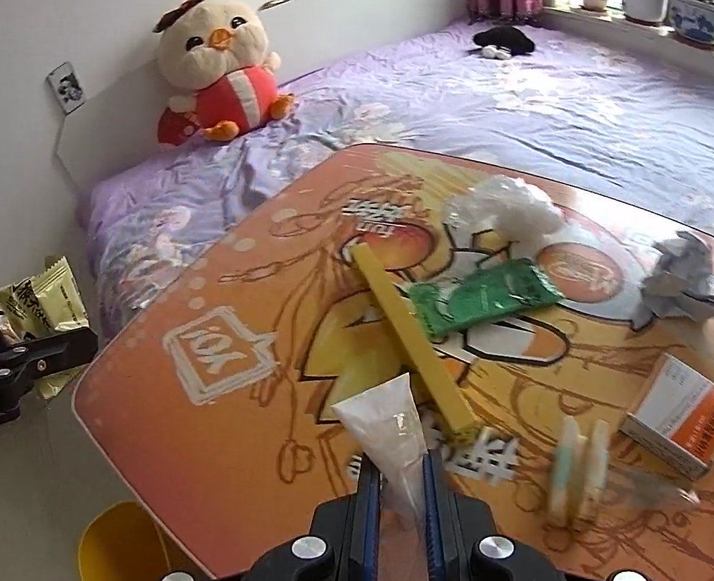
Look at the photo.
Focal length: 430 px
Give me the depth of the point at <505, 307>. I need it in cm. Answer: 24.3 centimetres
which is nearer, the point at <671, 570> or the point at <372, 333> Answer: the point at <671, 570>
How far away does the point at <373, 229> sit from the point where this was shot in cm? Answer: 33.7 centimetres
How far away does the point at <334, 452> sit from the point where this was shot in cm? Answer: 20.7 centimetres
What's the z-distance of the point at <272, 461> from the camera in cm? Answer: 21.0 centimetres
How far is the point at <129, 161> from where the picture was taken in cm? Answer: 123.2 centimetres
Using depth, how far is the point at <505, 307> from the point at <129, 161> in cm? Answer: 136.6 centimetres
